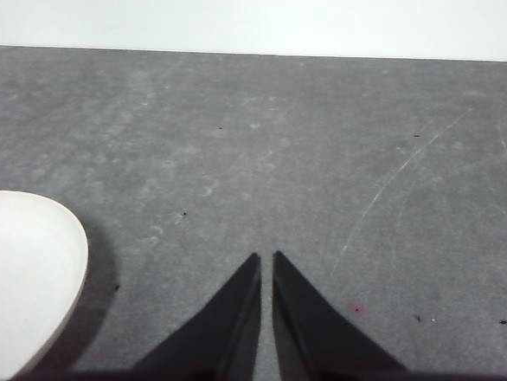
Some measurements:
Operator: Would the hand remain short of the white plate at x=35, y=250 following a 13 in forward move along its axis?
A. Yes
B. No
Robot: B.
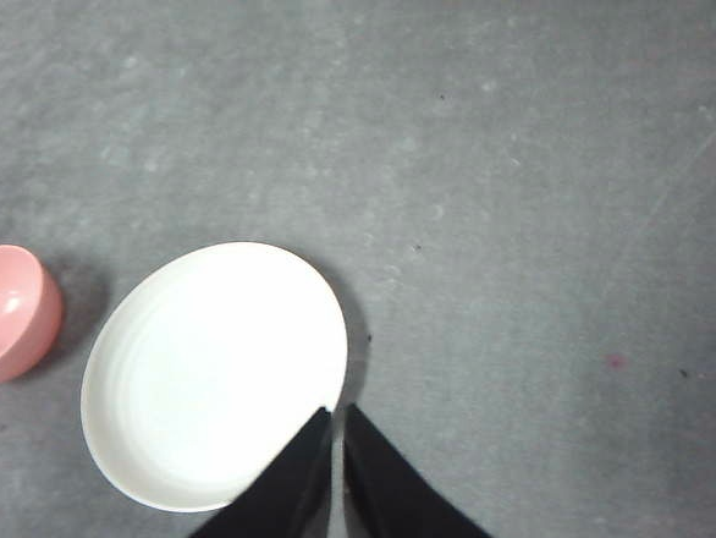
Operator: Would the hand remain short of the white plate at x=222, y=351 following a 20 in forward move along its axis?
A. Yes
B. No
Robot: B.
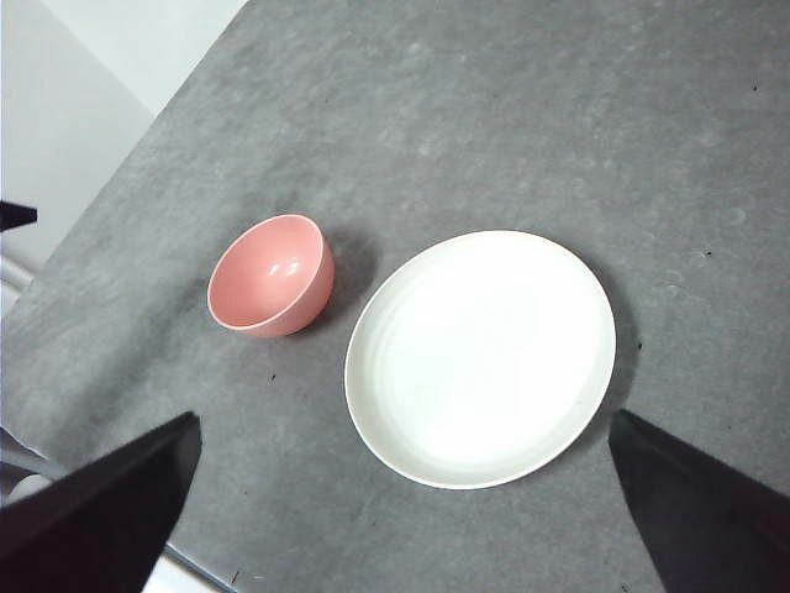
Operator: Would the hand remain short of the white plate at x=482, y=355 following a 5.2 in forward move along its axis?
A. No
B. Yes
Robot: B.
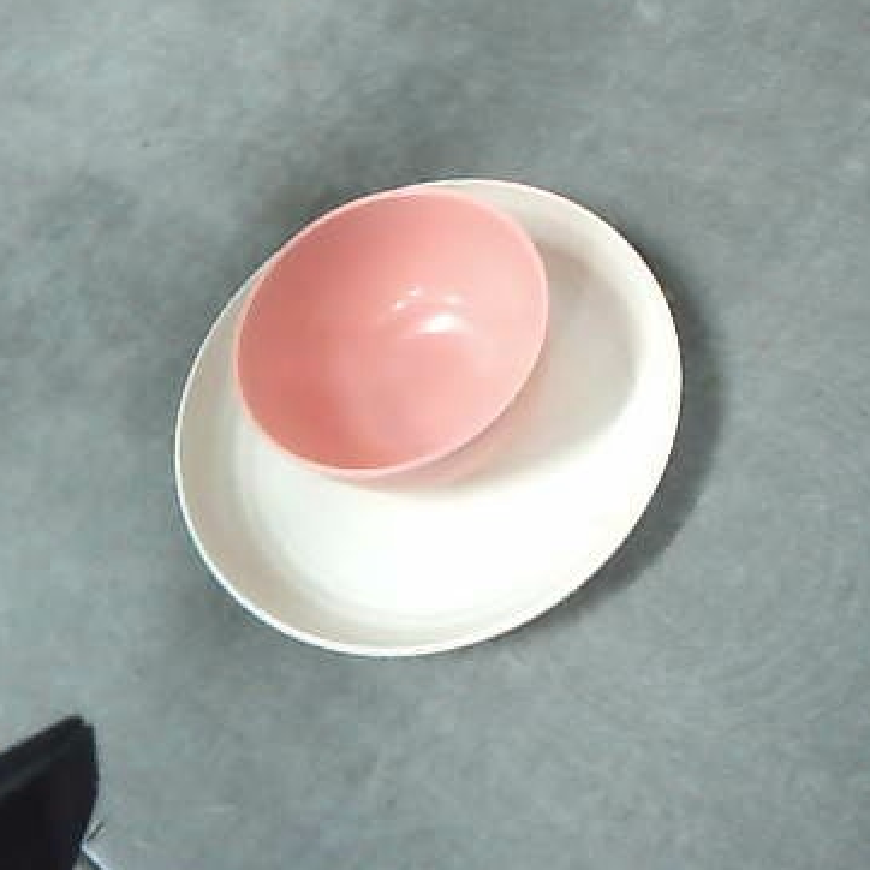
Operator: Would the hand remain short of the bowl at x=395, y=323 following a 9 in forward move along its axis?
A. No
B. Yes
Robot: B.
